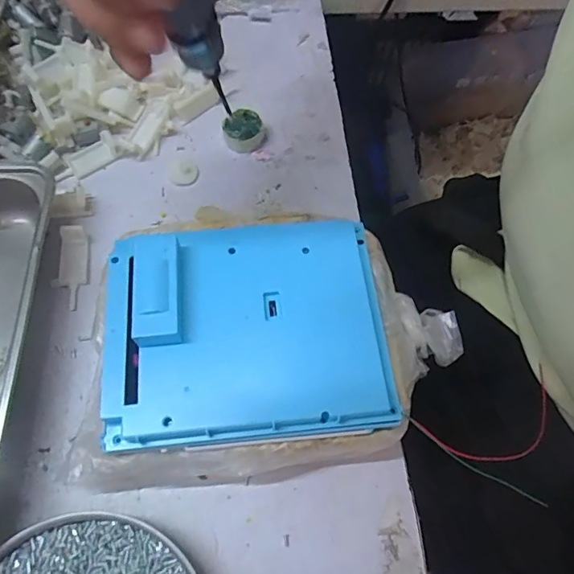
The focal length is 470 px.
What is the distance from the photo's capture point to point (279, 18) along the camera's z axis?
1.528 feet

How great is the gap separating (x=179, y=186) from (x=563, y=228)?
266 millimetres

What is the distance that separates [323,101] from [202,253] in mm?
210

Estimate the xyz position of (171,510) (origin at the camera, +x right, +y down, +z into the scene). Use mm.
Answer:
(-68, 132, 280)

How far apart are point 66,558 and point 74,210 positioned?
0.232 metres

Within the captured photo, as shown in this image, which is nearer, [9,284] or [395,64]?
[9,284]

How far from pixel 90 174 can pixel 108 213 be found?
4.3cm

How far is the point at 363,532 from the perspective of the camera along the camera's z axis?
11.03 inches

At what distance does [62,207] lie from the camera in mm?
355

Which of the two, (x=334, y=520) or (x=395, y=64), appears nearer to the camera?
(x=334, y=520)

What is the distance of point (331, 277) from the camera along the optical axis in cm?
28.4

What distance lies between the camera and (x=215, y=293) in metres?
0.274

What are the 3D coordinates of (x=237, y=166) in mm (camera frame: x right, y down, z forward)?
(-40, -98, 384)

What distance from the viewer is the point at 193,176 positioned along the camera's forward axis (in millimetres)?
378

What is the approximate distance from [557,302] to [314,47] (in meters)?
0.324

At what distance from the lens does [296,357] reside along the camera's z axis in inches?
10.27

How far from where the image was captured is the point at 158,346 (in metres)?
0.257

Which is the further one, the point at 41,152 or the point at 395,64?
the point at 395,64

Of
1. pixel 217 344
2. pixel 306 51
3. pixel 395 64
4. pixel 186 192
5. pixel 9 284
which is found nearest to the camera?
pixel 217 344

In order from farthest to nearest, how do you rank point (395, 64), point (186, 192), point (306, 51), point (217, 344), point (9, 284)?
point (395, 64) → point (306, 51) → point (186, 192) → point (9, 284) → point (217, 344)

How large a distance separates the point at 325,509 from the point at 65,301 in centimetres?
22.1

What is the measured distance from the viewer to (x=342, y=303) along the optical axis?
278 millimetres

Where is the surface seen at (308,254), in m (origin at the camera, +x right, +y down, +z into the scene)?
(0.013, -0.020, 0.287)
